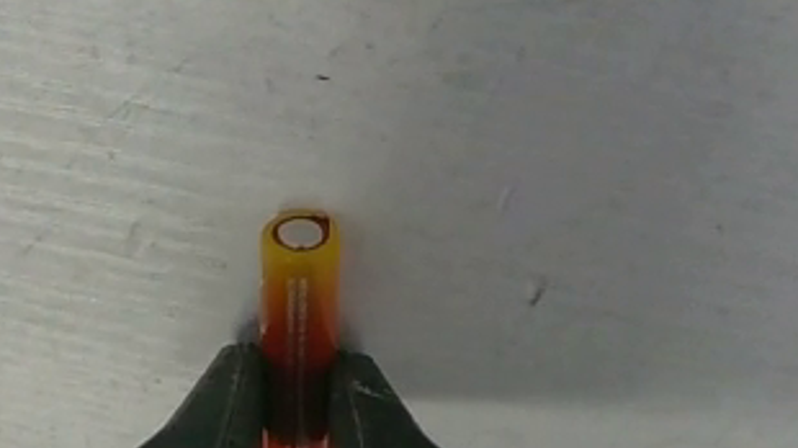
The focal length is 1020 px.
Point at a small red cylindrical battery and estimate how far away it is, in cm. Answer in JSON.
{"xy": [299, 243], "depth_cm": 13.2}
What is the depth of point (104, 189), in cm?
13.2
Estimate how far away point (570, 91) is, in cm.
11.7
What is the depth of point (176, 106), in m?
0.12
